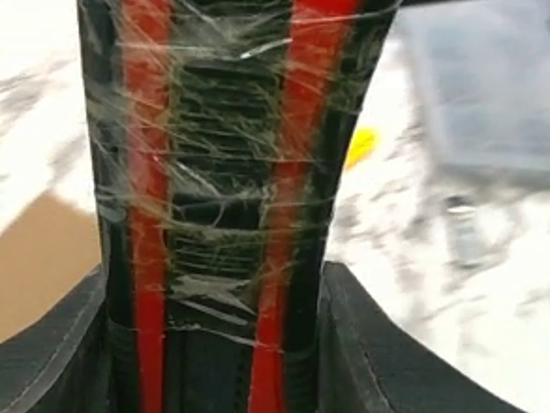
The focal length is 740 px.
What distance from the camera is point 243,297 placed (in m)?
0.107

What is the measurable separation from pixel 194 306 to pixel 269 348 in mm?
14

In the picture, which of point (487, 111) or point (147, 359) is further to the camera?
point (487, 111)

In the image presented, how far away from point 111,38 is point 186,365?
53 mm

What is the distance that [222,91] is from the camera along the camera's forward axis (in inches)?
3.49

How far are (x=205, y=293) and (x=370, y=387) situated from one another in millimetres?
32

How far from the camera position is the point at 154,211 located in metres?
0.099

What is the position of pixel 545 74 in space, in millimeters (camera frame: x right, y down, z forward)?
(228, -112, 621)

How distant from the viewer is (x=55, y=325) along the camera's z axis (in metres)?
0.104

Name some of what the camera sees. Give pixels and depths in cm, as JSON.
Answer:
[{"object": "utility knife", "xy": [214, 160], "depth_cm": 9.4}]

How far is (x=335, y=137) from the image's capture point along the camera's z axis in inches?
3.67

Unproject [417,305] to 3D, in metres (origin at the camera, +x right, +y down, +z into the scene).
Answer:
(0.100, 0.069, 0.522)

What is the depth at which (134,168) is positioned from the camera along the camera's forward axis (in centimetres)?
9.6

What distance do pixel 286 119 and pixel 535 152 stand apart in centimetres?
52.3

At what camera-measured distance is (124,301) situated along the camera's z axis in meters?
0.109

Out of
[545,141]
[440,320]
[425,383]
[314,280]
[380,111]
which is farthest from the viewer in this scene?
[380,111]

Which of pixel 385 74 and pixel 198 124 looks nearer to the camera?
pixel 198 124

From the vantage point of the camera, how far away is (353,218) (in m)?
0.555
